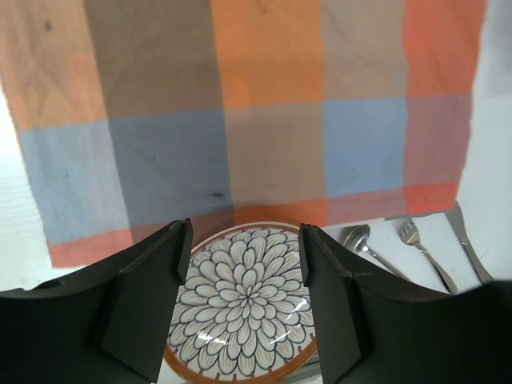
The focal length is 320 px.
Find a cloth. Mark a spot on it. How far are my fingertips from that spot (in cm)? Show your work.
Where the fingertips would meet: at (243, 230), depth ≈ 14.9 cm
Cloth: at (222, 114), depth ≈ 29.5 cm
Forward = object depth - fingertip depth = 29.5 - 14.9 = 14.6 cm
Right of the fingertips ≈ -2.5 cm
Down from the fingertips ≈ -9.3 cm
Distance = √(forward² + right² + down²) = √(14.6² + (-2.5)² + (-9.3)²) = 17.5 cm
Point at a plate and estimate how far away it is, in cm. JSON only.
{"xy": [242, 327], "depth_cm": 36.8}
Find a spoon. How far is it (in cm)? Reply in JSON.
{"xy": [356, 242], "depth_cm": 38.8}
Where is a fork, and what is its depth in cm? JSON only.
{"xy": [408, 231], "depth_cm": 41.1}
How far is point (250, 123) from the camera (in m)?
0.305
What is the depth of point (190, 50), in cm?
27.3
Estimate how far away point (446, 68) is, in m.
0.356
